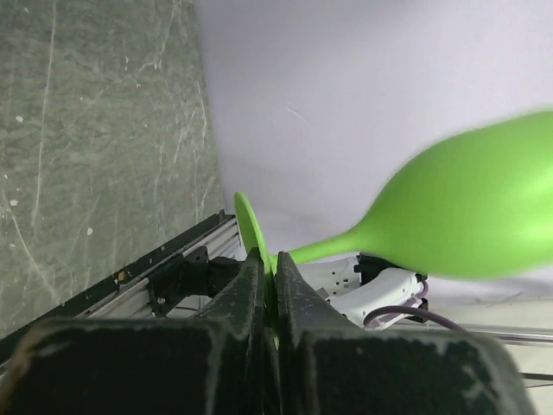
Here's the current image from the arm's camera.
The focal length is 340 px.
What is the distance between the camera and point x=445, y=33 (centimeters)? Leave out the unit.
68.9
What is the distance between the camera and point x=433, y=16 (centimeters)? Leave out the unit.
68.7
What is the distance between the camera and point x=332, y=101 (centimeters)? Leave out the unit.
78.3
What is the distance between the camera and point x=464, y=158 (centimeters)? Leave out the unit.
15.3
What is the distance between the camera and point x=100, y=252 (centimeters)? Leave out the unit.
47.7
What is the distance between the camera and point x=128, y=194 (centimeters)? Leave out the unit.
53.7
